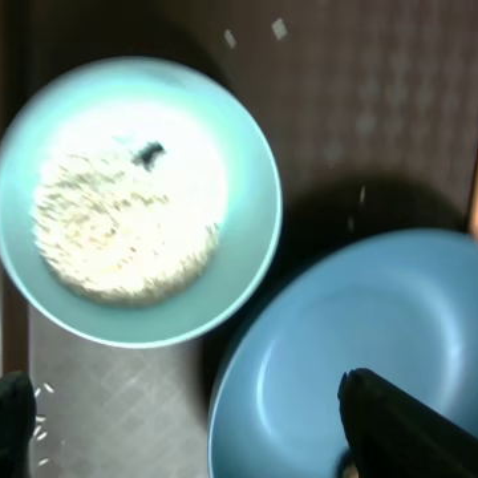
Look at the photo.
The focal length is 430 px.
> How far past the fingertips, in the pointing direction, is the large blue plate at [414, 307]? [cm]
about 14.8 centimeters
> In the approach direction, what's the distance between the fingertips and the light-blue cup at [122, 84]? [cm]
about 11.9 centimeters
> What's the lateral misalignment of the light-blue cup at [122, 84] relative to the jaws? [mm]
left: 27 millimeters
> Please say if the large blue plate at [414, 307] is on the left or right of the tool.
right
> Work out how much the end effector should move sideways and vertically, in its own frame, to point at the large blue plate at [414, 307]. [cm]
right: 13.9 centimeters and down: 8.1 centimeters
